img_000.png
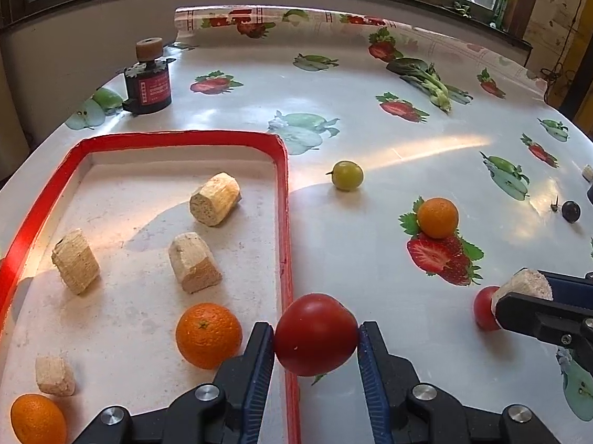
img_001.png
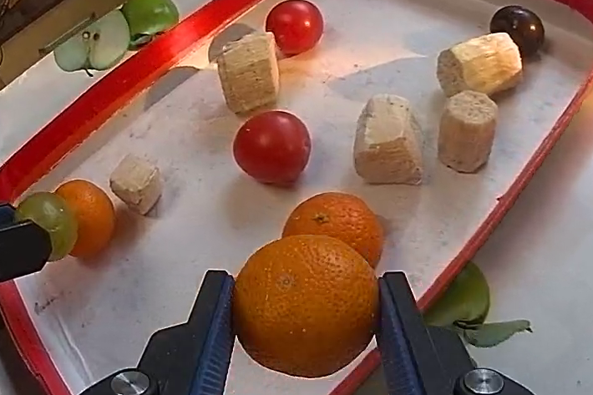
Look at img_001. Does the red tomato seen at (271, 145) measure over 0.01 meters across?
yes
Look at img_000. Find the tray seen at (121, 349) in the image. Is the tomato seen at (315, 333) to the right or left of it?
right
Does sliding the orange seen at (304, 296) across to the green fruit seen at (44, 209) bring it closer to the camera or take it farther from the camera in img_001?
farther
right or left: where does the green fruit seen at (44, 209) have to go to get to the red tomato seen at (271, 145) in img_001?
right
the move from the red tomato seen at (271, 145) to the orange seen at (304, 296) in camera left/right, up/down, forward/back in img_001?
right by 0.013 meters, then down by 0.034 meters, then back by 0.106 meters
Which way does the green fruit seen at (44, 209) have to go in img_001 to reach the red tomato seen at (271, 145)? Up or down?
up
